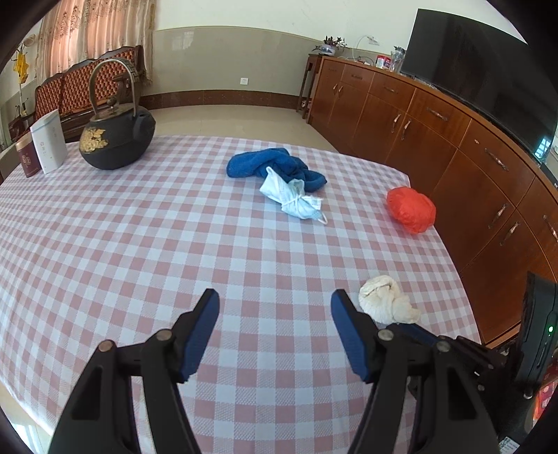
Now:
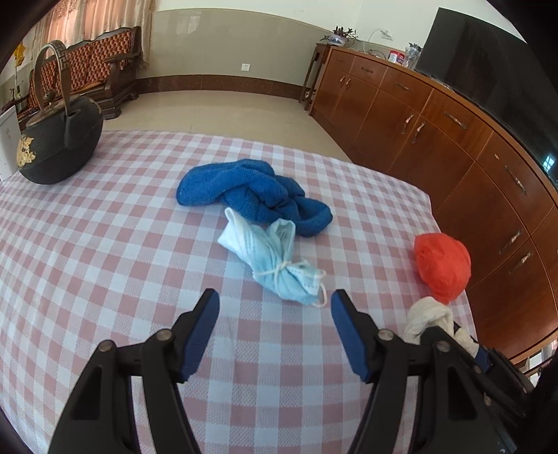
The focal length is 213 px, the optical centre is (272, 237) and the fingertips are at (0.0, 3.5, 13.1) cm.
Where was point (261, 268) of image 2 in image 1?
[287, 199]
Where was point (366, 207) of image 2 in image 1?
[352, 179]
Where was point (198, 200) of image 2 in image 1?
[242, 171]
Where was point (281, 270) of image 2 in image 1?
[298, 199]
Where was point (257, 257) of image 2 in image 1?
[285, 192]
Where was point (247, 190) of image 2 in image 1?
[274, 163]
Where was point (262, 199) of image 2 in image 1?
[282, 169]
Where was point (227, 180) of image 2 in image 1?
[262, 157]
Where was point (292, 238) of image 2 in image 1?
[303, 188]
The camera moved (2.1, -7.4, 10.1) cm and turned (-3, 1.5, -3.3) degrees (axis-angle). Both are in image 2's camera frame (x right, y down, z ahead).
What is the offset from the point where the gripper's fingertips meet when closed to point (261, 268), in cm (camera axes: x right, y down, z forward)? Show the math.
Same point in image 1: (287, 199)
Lens distortion: small
Without the rotation = (287, 199) rotated by (3, -1.5, 3.3) degrees = (284, 188)
Disparity in y = 188 − 268 = -80 px
Pixels from centre = 188 − 237 = -49 px
Depth = (focal length × move down − pixels from centre × move ahead) ÷ disparity = (213 × (-7.4) − (-49) × 10.1) ÷ (-80) = (-1576.2 − (-494.9)) ÷ (-80) = -1081.3 ÷ (-80) = 13.5 cm
Right of the camera = (x − centre x) × depth ÷ focal length = (261 − 272) × 13.5 ÷ 213 = -0.7 cm
Down from the camera = (y − centre y) × depth ÷ focal length = (268 − 237) × 13.5 ÷ 213 = 2.0 cm
Offset = (right, down, depth) − fingertips = (-0.7, 2.0, 13.5) − (0.0, 3.5, 13.1) = (-0.7, -1.5, 0.4) cm
Between the fingers? maybe
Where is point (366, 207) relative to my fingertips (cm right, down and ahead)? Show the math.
Same point in image 1: (352, 179)
Lens distortion: too large to triangulate
Depth by eye ≈ 23.8 cm
Right of the camera ≈ 11.4 cm
Down from the camera ≈ -3.6 cm
Offset = (right, down, depth) − fingertips = (11.4, -3.6, 23.8) − (0.0, 3.5, 13.1) = (11.4, -7.1, 10.7) cm
Between the fingers? no
